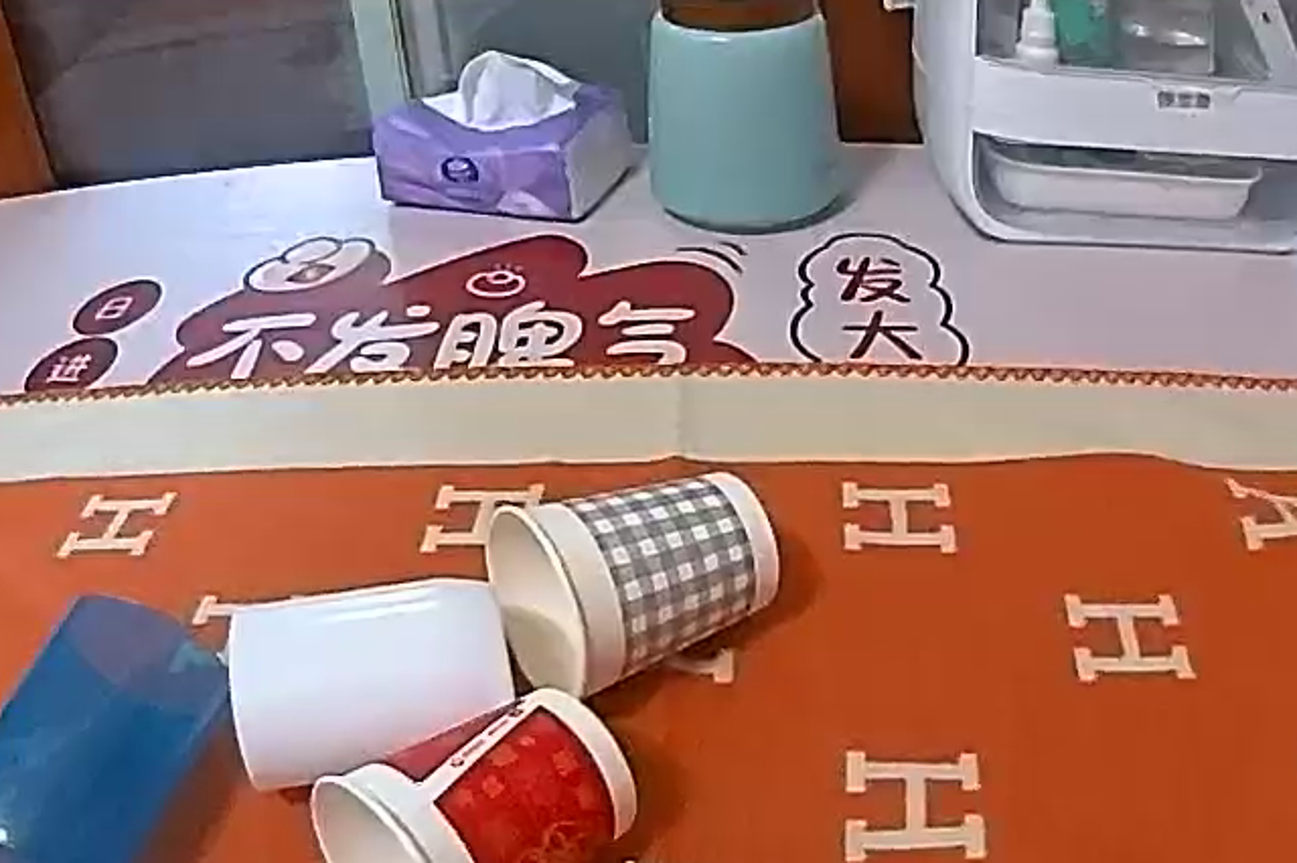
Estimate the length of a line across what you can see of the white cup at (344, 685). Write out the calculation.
Actual span: about 9.5 cm
Edges: (231, 703), (512, 659)
Apparent span = sqrt((512 - 231)^2 + (703 - 659)^2) = 284 px
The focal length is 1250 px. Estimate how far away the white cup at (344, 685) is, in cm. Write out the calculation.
Distance from the camera = focal length * actual span / apparent span = 1250 * 9.5 / 284 = 41.8 cm
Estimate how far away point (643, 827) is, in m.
0.41
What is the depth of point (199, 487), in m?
0.58
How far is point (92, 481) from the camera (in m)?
0.60
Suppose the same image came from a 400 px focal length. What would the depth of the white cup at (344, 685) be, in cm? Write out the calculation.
Distance from the camera = focal length * actual span / apparent span = 400 * 9.5 / 284 = 13.4 cm
